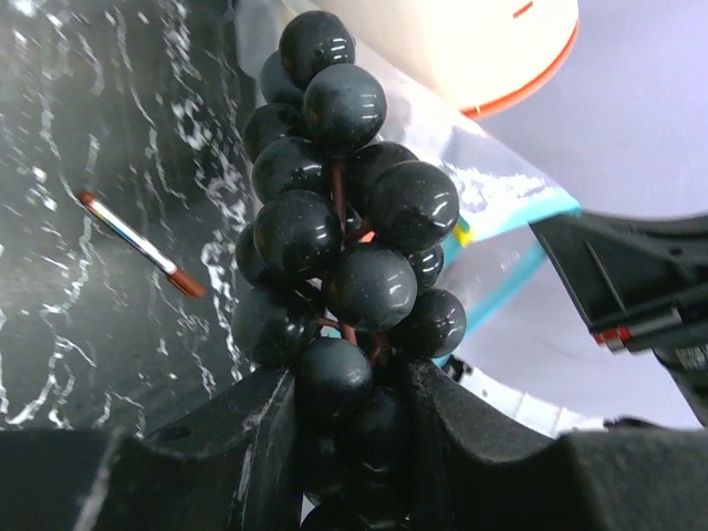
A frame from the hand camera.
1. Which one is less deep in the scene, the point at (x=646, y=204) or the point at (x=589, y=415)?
the point at (x=646, y=204)
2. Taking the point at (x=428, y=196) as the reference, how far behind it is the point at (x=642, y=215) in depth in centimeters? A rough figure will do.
63 cm
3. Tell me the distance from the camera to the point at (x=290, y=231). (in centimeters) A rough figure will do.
10 cm
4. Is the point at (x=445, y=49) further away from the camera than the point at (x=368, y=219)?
yes
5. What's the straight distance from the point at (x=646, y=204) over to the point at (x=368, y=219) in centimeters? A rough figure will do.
77 cm
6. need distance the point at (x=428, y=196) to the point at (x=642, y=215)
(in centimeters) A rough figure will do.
77 cm
